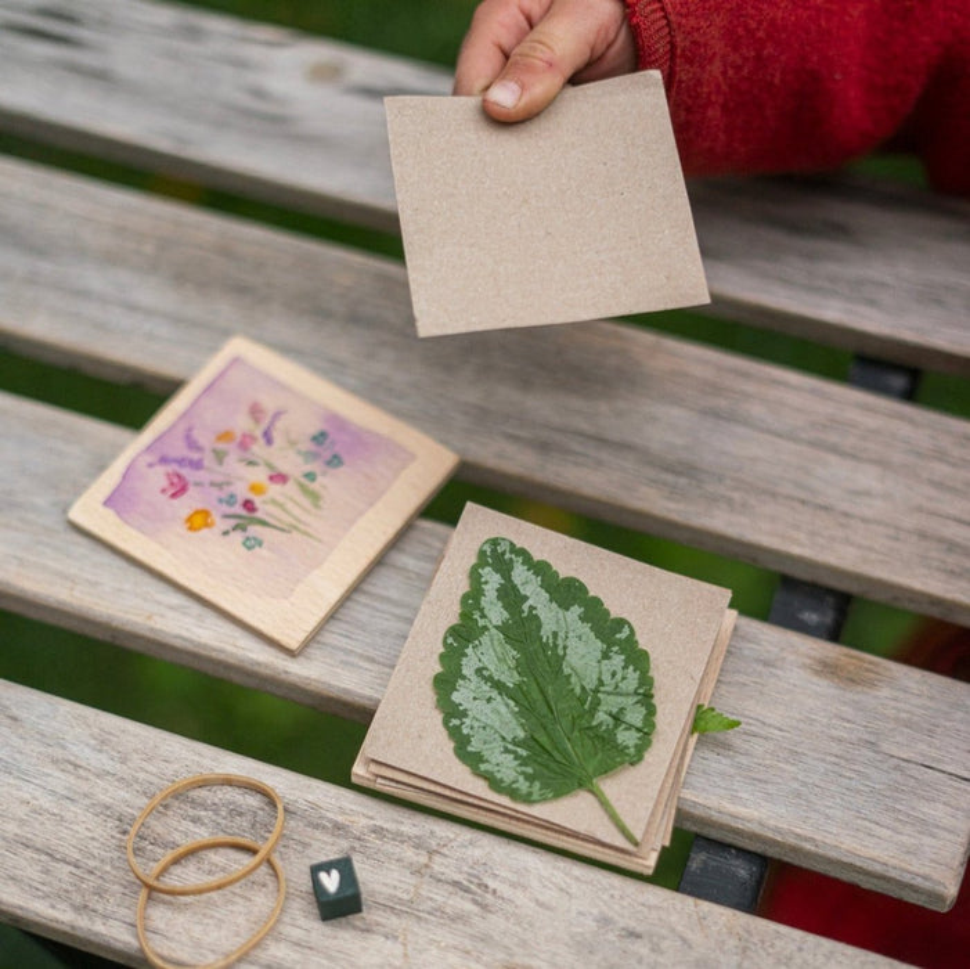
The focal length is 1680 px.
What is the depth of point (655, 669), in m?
0.57
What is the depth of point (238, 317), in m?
0.68
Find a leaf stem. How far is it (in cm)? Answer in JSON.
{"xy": [612, 813], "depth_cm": 54.3}
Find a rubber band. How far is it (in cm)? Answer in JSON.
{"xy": [216, 881], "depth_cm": 54.0}
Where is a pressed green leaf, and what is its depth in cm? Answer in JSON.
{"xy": [543, 683], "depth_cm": 56.5}
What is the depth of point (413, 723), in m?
0.56
